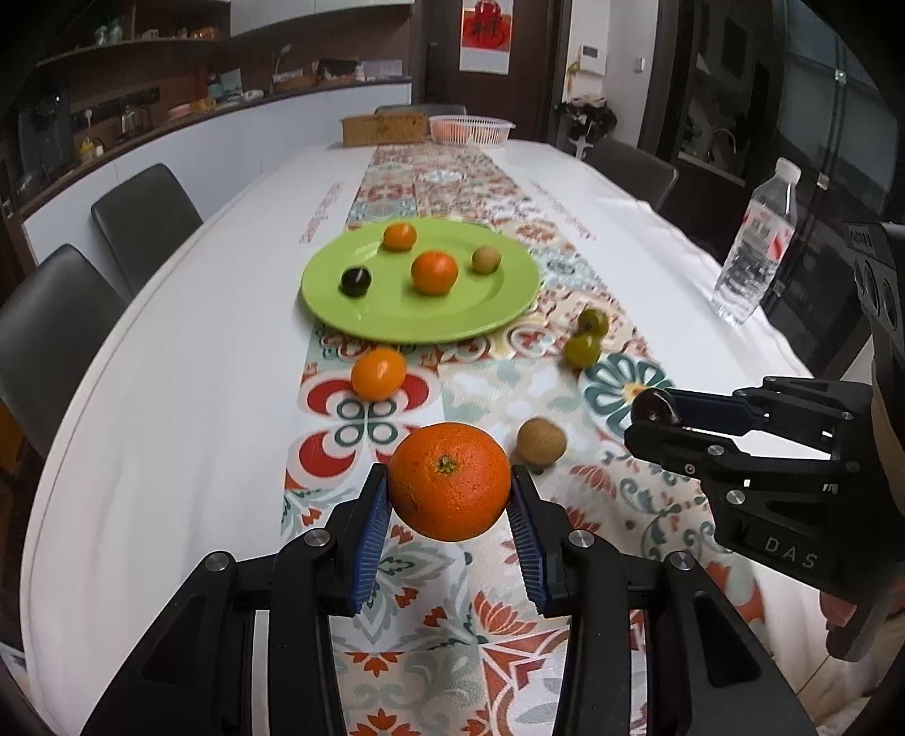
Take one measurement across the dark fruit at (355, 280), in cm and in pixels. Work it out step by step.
Physical size ≈ 3.0 cm
Opposite edges: (348, 297), (362, 265)
Size in pixels = √((362 - 348)² + (297 - 265)²) = 35 px
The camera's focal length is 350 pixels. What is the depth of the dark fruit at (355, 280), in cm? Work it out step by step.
Distance = focal length · physical size / size in pixels = 350 · 3.0 / 35 = 30.0 cm
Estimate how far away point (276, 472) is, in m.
0.189
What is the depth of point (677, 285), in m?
0.368
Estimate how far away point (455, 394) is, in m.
0.234
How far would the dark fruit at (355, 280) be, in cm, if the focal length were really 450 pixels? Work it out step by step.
Distance = focal length · physical size / size in pixels = 450 · 3.0 / 35 = 38.6 cm
